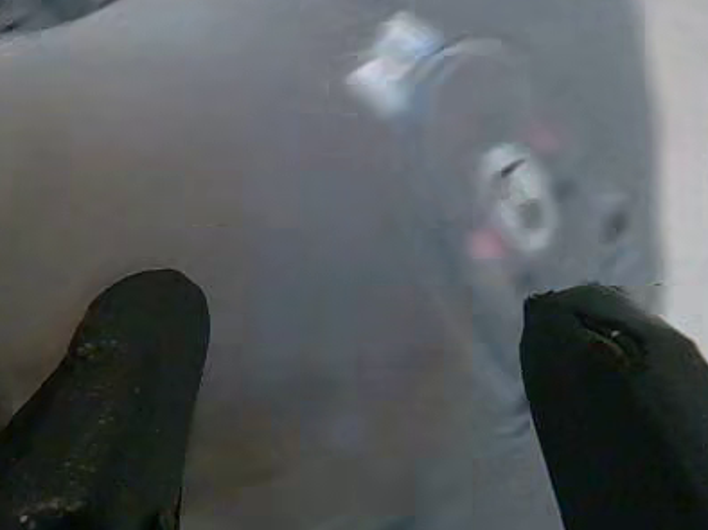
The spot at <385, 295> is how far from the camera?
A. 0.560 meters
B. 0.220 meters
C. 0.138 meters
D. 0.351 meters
C. 0.138 meters
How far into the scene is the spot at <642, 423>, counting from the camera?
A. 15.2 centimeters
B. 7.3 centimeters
B. 7.3 centimeters
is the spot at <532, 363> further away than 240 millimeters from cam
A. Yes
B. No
B. No
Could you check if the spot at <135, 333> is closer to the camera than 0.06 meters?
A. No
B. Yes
A. No
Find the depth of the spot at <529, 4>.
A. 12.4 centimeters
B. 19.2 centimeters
B. 19.2 centimeters
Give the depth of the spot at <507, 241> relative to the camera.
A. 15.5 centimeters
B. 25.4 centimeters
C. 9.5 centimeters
A. 15.5 centimeters
